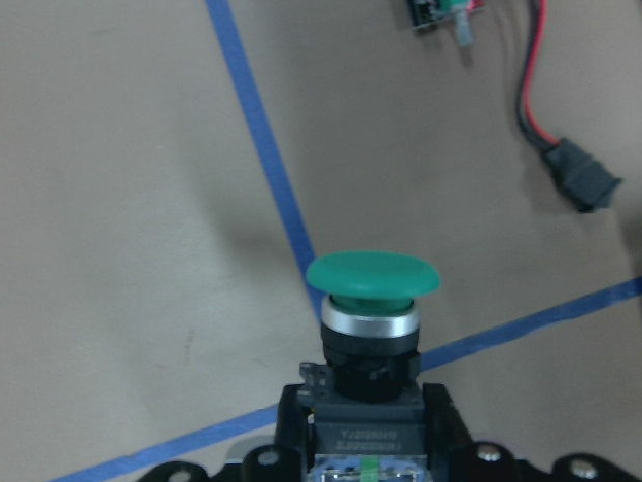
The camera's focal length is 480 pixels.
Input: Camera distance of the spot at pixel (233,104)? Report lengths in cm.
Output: approximately 22.7 cm
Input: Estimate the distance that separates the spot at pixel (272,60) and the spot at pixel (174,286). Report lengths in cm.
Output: approximately 11.9 cm
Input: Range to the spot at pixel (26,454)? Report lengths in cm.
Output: approximately 24.7 cm
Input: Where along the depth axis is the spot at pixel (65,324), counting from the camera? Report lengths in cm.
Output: approximately 23.8 cm
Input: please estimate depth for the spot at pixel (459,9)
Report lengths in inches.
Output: approximately 8.4 in
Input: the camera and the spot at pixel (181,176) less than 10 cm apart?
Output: nope
